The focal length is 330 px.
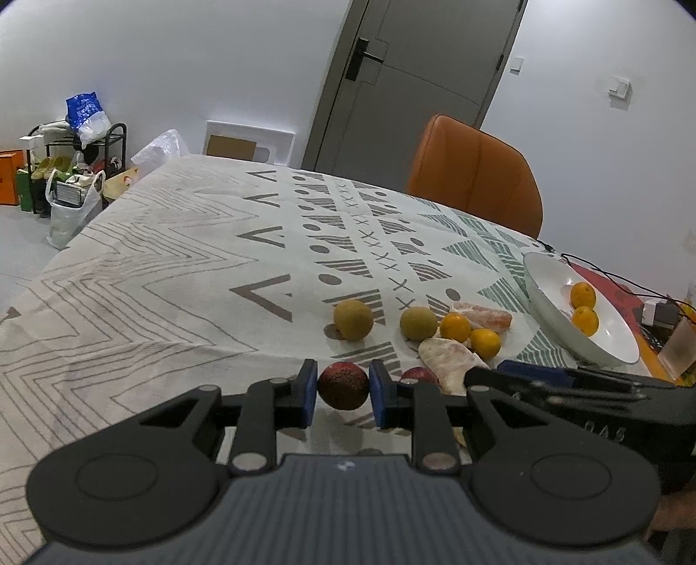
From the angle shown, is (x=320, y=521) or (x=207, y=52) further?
(x=207, y=52)

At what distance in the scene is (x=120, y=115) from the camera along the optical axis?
1.207m

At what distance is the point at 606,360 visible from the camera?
0.253 meters

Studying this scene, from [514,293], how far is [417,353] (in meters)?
0.190

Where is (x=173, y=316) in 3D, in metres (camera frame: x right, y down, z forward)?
(-0.107, 0.016, 0.181)

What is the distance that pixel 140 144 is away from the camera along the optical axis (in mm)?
1336

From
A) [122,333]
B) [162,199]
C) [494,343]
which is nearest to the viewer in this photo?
[122,333]

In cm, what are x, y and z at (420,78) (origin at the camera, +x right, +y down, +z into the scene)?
(38.5, -108.6, 137.0)

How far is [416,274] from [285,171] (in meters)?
0.264

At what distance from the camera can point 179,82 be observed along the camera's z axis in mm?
1201

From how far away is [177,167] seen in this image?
36.6cm

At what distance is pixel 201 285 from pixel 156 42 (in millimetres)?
1684

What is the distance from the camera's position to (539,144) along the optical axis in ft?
3.768

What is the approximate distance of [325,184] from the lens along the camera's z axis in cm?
44.0

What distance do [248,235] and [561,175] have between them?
1.297 meters

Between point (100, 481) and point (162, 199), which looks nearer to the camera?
point (100, 481)

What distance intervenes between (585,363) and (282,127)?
1592 mm

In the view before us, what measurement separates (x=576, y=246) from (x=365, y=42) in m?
1.315

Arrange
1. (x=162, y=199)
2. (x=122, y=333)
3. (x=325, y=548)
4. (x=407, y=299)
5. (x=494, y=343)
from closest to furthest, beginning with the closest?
(x=325, y=548)
(x=122, y=333)
(x=494, y=343)
(x=407, y=299)
(x=162, y=199)

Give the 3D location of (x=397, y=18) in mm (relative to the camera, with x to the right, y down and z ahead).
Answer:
(255, -1334, 1154)

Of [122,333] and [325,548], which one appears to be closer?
[325,548]

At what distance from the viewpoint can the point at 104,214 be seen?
241mm

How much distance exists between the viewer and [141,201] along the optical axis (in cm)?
27.7
